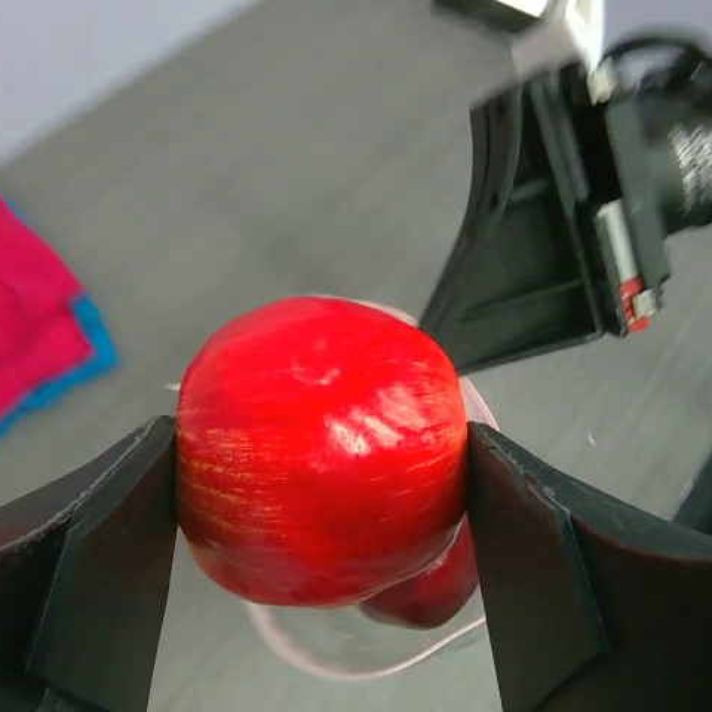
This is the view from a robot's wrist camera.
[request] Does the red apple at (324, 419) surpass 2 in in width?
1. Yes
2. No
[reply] 1.
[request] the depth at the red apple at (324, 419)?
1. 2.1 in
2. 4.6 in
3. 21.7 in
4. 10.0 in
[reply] 2.
